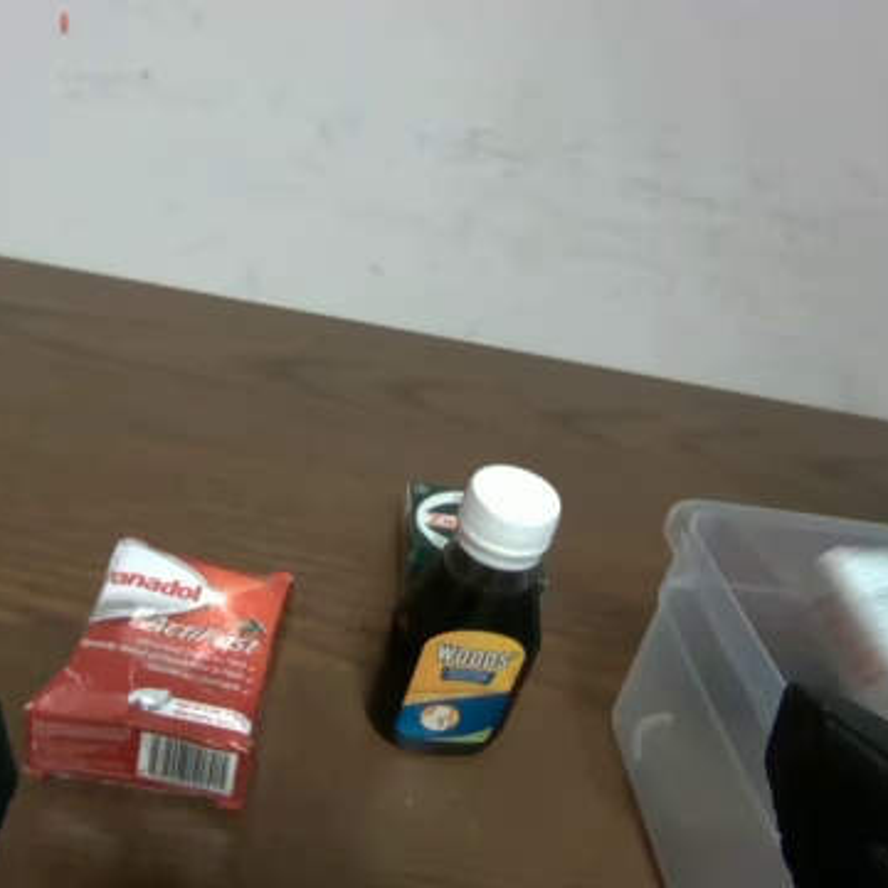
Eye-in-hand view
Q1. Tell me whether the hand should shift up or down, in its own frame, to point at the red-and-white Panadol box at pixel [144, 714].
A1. down

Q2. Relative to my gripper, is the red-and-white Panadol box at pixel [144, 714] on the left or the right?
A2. left

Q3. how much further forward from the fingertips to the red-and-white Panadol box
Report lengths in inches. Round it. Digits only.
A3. 4

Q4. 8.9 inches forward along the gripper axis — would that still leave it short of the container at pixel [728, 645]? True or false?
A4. False.

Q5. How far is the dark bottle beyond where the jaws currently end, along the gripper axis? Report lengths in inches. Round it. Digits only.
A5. 5

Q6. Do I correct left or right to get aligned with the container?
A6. right

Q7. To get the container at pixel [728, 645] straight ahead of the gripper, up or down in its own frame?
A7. down

